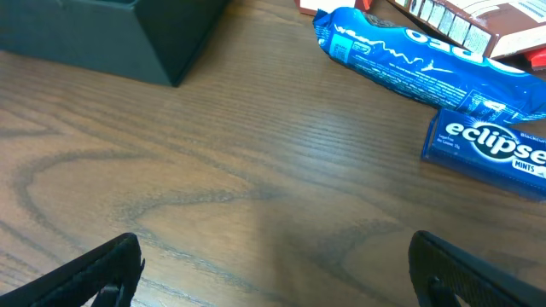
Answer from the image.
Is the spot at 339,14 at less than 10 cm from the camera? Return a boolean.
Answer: False
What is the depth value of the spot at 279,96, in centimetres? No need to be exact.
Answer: I'd estimate 24 cm.
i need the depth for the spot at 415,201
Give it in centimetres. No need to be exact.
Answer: Approximately 19 cm.
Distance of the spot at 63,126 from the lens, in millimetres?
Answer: The depth is 233 mm.
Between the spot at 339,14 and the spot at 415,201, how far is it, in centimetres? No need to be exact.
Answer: Just about 15 cm.
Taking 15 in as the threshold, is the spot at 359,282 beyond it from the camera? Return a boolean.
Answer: False
